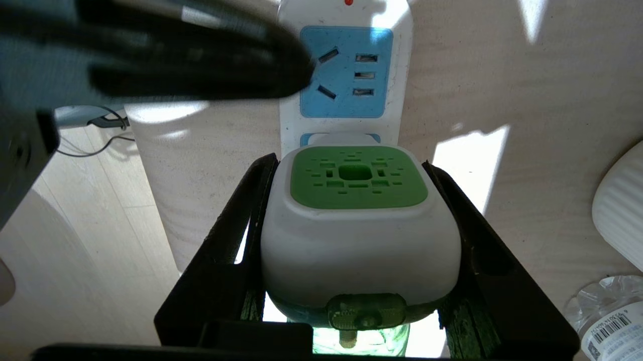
Prompt: Going by depth from the camera, is pixel (52, 201) the nearer one relative to pixel (548, 26)?
Response: No.

Prompt: Which is closest to the camera between pixel (619, 309) and pixel (573, 139)?
Response: pixel (573, 139)

Prompt: Tell me the distance from the viewpoint to pixel (581, 73). (in centimeters) Number only.
Response: 15.9

Prompt: Checking: how far is pixel (573, 139) from pixel (619, 309) (centimeters)? Number only.
Response: 12.9

Prompt: Please determine how far apart pixel (581, 73) and pixel (548, 26) are. (in centimeters) Number only.
Response: 3.2

